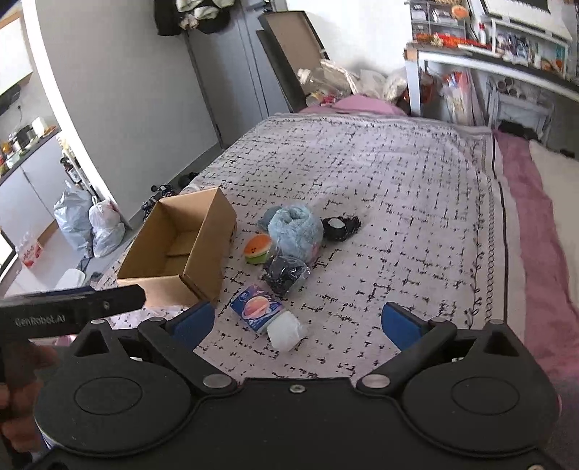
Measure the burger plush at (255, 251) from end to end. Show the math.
True size ≈ 5.4 cm
Edge pixels: (251, 264), (263, 232)
Size in pixels = √((263 - 251)² + (264 - 232)²) = 34 px
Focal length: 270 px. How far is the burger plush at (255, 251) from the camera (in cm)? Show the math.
Depth = focal length · true size / size in pixels = 270 · 5.4 / 34 = 42.9 cm
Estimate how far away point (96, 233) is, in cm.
124.5
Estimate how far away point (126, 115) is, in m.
1.166
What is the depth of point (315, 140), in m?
0.698
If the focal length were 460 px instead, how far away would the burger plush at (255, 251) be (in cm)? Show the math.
Depth = focal length · true size / size in pixels = 460 · 5.4 / 34 = 73.1 cm
